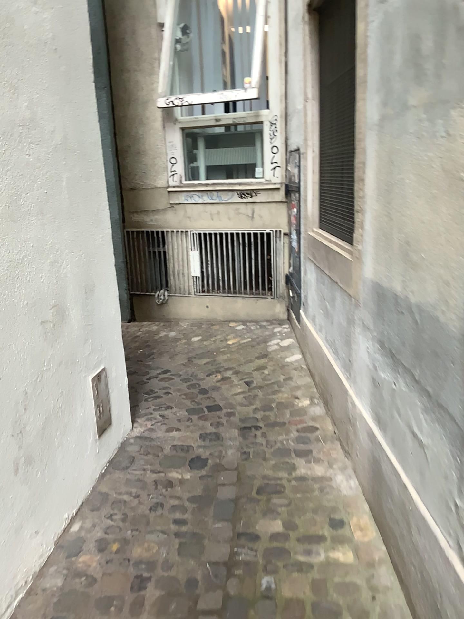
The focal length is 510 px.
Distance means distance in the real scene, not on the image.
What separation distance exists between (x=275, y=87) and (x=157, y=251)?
5.84ft

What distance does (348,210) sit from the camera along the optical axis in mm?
2568

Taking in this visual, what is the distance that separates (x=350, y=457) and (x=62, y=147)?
1.83m

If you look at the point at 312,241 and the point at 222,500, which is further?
the point at 312,241

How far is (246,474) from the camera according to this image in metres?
2.40

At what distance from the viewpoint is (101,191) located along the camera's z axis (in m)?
2.48

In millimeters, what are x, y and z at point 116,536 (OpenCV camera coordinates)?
(-452, 921, 2023)

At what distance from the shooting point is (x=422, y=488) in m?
1.50

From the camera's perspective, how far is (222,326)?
4488mm

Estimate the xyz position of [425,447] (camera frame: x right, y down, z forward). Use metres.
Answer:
(0.56, 0.42, 1.48)

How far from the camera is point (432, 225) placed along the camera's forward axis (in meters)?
1.36

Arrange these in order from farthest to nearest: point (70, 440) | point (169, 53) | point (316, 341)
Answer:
point (169, 53), point (316, 341), point (70, 440)

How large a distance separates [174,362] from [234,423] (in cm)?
107

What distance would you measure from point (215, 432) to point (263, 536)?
822 mm

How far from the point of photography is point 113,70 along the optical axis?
4.50 metres

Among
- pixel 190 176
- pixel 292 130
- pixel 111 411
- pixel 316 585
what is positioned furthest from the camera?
pixel 190 176

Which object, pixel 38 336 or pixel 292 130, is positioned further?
pixel 292 130

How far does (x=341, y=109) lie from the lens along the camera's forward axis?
105 inches

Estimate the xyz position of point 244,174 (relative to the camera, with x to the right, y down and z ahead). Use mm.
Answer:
(120, -1180, 4719)

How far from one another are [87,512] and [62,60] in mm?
1864

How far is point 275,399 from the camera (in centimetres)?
311

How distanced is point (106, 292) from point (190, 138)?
2618mm
